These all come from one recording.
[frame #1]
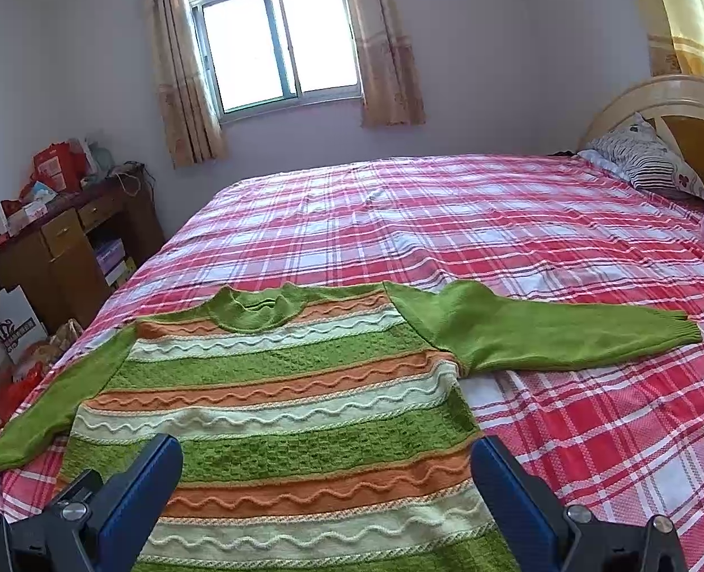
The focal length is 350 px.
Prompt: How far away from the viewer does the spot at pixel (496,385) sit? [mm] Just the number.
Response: 302

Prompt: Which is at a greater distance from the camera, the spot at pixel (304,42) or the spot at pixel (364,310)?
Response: spot at pixel (304,42)

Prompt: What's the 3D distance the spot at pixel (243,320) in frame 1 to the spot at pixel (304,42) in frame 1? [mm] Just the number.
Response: 2177

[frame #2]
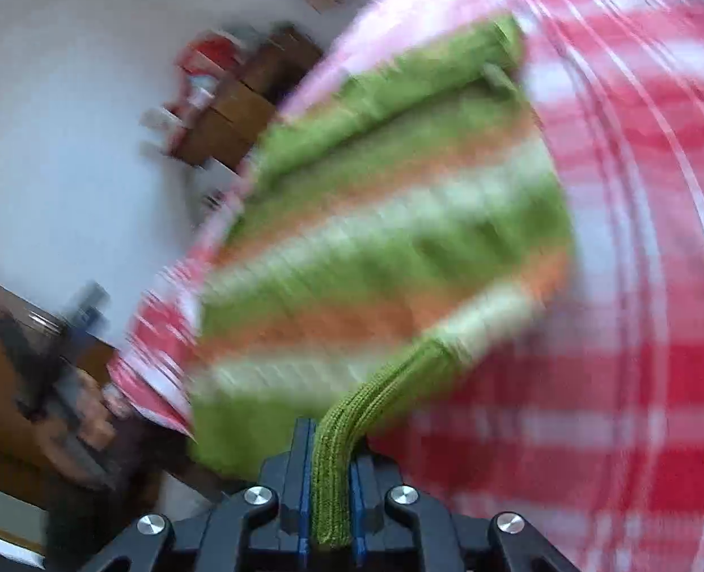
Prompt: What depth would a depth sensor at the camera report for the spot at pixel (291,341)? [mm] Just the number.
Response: 279

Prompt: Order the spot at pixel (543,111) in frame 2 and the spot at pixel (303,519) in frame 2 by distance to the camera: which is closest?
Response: spot at pixel (303,519) in frame 2

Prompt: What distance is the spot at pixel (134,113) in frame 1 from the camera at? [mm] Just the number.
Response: 1856

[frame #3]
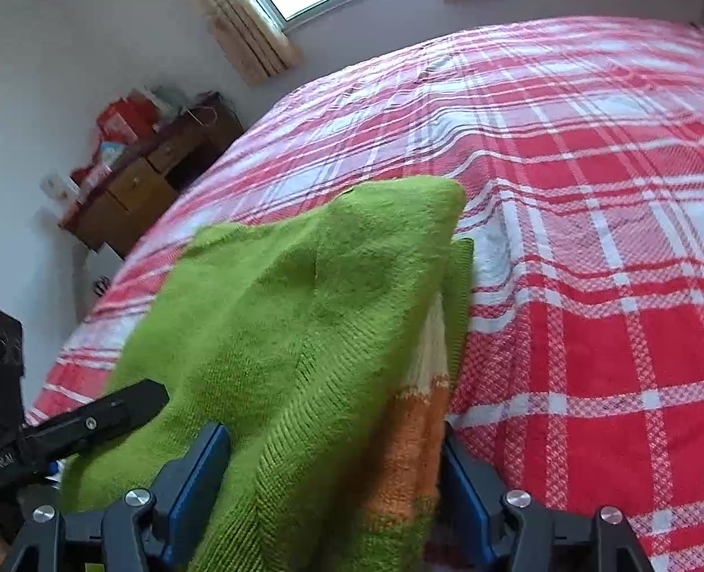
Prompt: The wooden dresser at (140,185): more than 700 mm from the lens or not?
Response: yes

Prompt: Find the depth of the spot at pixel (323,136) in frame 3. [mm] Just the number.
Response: 420

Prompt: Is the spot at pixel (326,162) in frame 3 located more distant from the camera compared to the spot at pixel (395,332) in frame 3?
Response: yes

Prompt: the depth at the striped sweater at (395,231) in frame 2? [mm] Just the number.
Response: 242

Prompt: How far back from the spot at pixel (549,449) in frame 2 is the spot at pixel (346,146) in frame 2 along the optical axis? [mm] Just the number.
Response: 246

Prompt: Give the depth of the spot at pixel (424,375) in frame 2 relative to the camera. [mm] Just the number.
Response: 106

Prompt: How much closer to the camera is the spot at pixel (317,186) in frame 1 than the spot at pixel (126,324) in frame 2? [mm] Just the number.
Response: 537

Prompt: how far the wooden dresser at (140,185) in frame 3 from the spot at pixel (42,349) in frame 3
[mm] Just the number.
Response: 1018

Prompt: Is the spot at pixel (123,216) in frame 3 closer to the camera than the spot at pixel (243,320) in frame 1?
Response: no

